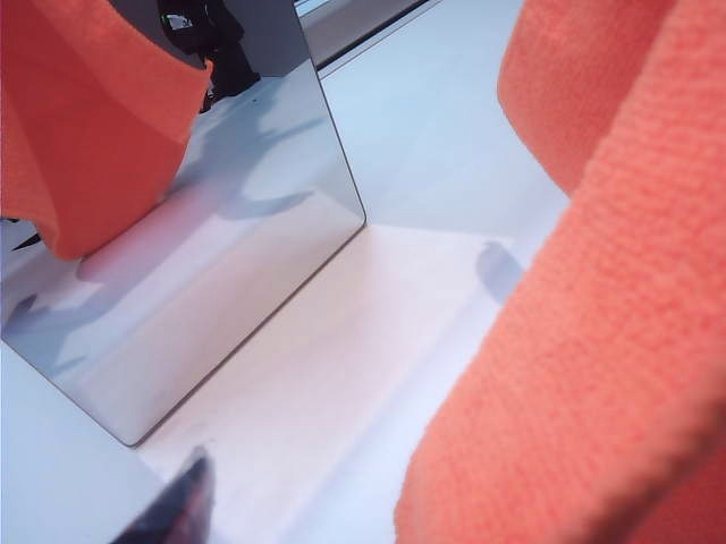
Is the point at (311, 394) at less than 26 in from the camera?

Yes

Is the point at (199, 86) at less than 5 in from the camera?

No

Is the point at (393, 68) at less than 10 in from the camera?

No

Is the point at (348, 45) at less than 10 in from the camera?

No

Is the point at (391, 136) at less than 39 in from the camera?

Yes

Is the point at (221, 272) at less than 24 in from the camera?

Yes

